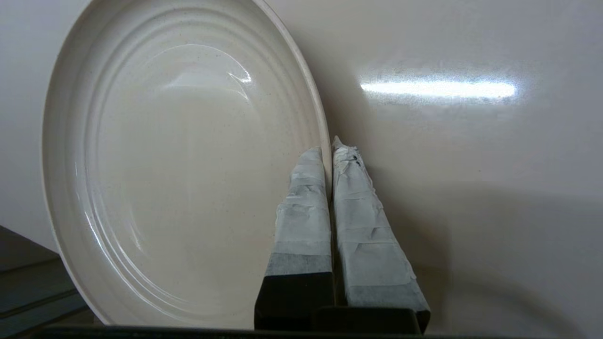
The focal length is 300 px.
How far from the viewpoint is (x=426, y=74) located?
0.136 meters

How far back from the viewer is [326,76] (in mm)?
157

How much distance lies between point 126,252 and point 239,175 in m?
0.099

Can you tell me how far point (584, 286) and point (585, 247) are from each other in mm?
15

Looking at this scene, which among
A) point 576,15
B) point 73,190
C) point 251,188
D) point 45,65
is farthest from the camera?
point 45,65

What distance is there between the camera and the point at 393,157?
0.470 feet

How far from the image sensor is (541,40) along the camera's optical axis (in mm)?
116

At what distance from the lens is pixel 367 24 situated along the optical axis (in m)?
0.147

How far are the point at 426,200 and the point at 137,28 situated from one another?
0.622 ft

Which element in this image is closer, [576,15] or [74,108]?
[576,15]

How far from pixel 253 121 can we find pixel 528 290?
0.489ft

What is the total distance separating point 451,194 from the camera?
132 millimetres

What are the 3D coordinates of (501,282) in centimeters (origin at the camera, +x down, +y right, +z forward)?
(4.5, 8.2, 12.5)

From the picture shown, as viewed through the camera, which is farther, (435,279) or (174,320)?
(174,320)

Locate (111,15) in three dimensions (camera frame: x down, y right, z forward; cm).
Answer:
(-9.2, -11.2, 17.5)

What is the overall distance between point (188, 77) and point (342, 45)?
94mm

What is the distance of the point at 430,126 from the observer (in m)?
0.135

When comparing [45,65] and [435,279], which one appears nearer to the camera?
[435,279]

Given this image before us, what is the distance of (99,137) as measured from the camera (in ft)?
0.674

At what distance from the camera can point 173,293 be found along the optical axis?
19.6cm

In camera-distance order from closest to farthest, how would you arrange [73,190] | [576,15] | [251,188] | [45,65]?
[576,15] → [251,188] → [73,190] → [45,65]

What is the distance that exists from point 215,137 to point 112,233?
4.00 inches

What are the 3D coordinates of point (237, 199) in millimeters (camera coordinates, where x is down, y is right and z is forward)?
(16, -39, 181)
